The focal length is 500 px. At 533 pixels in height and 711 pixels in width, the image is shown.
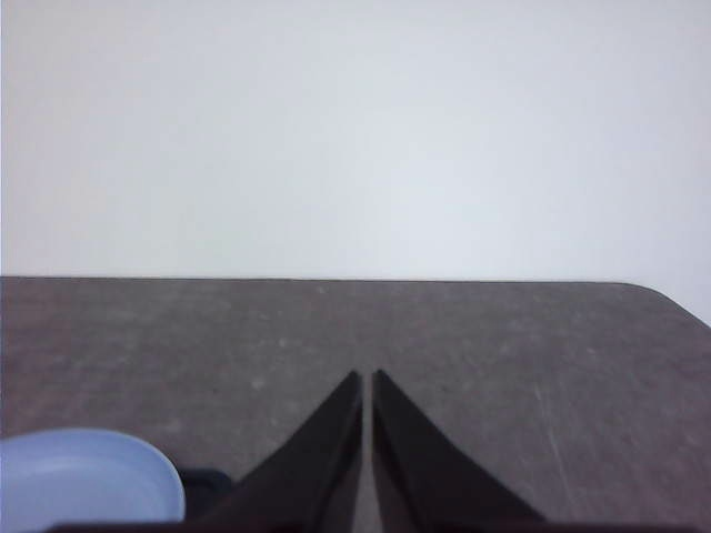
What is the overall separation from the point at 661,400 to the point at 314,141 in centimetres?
50.4

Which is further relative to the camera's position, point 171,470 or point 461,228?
point 461,228

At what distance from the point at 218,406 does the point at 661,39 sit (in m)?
0.702

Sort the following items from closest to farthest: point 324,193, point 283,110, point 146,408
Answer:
point 146,408 → point 283,110 → point 324,193

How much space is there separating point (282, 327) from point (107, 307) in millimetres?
230

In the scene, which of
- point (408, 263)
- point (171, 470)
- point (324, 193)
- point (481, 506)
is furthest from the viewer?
point (408, 263)

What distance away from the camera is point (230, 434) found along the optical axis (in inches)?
16.91

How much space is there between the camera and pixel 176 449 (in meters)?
0.413

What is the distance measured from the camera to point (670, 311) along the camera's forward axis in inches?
27.68

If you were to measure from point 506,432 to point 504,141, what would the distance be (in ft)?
1.345

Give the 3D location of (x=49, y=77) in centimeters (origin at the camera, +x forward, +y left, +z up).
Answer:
(63.1, 39.5, 23.6)

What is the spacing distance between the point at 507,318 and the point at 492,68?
0.327 metres

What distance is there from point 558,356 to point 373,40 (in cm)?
44.6

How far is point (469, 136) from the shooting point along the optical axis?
0.690m

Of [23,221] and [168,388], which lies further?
[23,221]

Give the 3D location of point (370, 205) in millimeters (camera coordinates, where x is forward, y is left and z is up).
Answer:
(717, -8, 85)

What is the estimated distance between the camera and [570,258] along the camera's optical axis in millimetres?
767

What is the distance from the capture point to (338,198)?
71.0 cm

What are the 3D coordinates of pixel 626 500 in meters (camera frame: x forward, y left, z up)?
(0.381, -0.197, -0.178)

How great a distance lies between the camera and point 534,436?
1.460 ft

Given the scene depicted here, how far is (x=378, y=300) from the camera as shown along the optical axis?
2.271 ft

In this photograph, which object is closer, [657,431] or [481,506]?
[481,506]

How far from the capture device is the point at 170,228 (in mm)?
710
